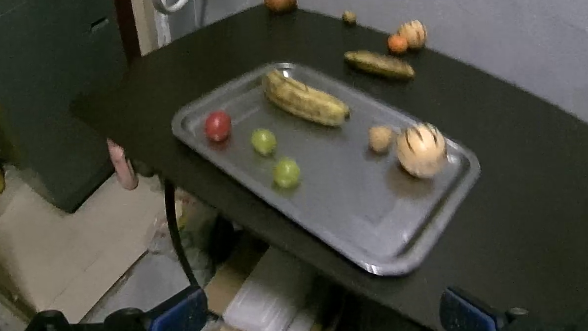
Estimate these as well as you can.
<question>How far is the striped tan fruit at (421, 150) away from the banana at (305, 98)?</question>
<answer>Roughly 14.6 cm</answer>
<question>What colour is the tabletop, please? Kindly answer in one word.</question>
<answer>Black</answer>
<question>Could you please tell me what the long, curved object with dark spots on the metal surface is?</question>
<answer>A banana</answer>
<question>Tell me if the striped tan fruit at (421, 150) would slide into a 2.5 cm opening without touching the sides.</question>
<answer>No</answer>
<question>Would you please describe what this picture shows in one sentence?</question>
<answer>A metal tray holding several pieces of fruit or fruit-like objects sits on a dark table, with a few more lying on the table behind it.</answer>
